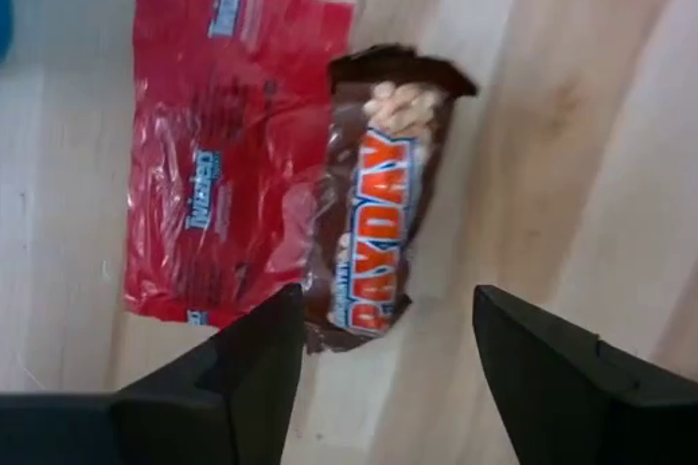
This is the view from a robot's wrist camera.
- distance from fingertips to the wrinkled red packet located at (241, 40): 86 millimeters
